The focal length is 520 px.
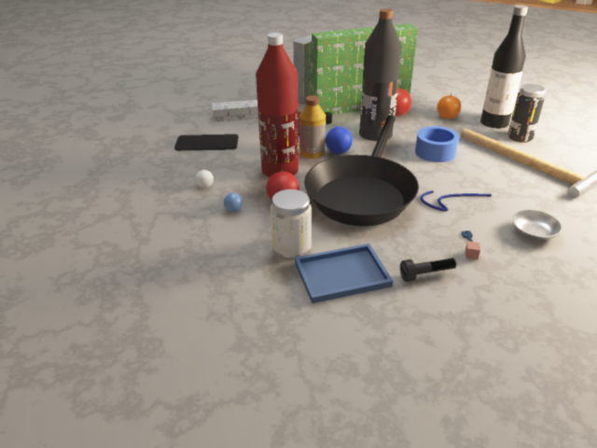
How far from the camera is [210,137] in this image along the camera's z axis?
53.05 inches

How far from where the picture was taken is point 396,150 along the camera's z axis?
1.295 metres

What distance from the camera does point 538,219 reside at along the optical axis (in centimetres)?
103.6

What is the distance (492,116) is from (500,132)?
0.156 ft

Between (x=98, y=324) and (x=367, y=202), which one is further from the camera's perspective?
(x=367, y=202)

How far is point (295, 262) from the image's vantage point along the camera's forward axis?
0.946 meters

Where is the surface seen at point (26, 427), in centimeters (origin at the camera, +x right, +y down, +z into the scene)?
(-36.0, 27.0, 68.6)

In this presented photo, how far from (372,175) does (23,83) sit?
1.237m

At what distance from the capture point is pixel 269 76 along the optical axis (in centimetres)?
105.6

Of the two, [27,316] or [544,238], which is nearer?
[27,316]

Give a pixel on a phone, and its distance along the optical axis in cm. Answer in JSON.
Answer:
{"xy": [206, 142], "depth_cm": 132.6}

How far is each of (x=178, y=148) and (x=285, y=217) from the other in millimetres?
517

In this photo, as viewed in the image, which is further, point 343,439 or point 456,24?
point 456,24

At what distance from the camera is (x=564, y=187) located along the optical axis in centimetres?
115.0

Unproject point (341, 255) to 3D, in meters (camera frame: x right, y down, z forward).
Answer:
(0.081, 0.058, 0.962)

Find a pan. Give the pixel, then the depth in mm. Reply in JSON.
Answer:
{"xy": [362, 186], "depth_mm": 1155}

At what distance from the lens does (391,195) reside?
3.684 ft

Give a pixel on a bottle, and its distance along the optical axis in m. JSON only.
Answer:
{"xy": [380, 77], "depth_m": 1.238}

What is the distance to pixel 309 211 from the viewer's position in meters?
0.922

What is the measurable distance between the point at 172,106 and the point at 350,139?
58.9cm
